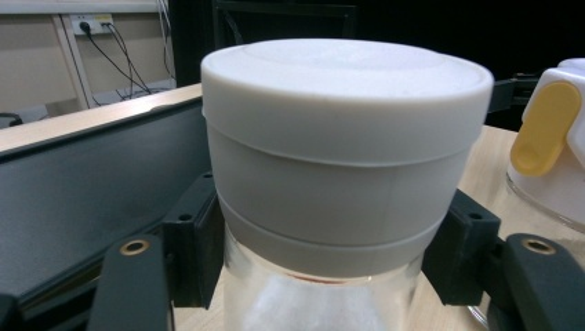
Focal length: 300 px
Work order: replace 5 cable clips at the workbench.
Q: Could you estimate how far the spot at (x=141, y=24) is from the camera, in inches? Use a full sentence.
A: The spot at (x=141, y=24) lies at roughly 57.2 inches from the camera.
Q: From the camera, how far is the jar at (x=345, y=166), in inches? Tell me briefly.
A: The depth of the jar at (x=345, y=166) is 2.0 inches.
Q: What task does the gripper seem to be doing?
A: It seems to be grasping or reaching around a clear container with a white lid.
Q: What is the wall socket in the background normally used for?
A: Supplying electrical power
Q: In this picture, how far from the camera is the spot at (x=131, y=173), in inches? Tell me briefly.
A: The spot at (x=131, y=173) sits 10.2 inches from the camera.
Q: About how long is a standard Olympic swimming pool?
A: A standard Olympic swimming pool is 50 metres long.
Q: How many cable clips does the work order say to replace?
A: The work order says to replace 5 cable clips.
Q: What distance separates the jar at (x=345, y=166) from the spot at (x=482, y=159), in inches? Use a full sentence.
A: Measured point to point, the jar at (x=345, y=166) and the spot at (x=482, y=159) are 13.2 inches apart.
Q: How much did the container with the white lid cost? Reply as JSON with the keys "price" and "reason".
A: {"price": null, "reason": "The price can't be told from the photo."}
